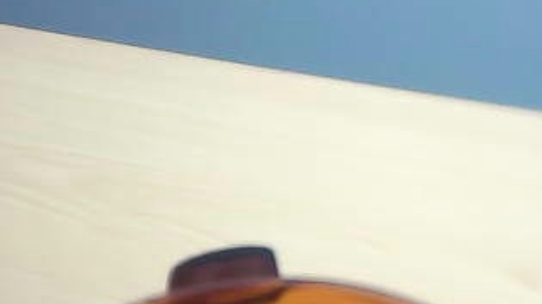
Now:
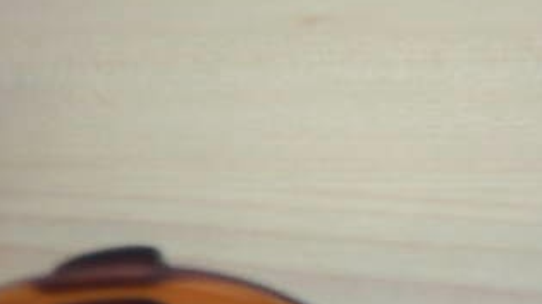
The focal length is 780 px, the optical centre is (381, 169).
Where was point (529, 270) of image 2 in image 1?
out of view
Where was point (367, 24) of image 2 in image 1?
out of view
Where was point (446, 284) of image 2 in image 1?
out of view
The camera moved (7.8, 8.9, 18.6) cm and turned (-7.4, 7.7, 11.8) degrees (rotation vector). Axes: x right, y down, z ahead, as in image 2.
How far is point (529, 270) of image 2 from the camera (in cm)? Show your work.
Same point in image 1: out of view, so can't triangulate
Depth by eye ~ 15.0 cm
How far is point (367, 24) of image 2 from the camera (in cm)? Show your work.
Same point in image 1: out of view, so can't triangulate
Depth by eye ~ 21.7 cm
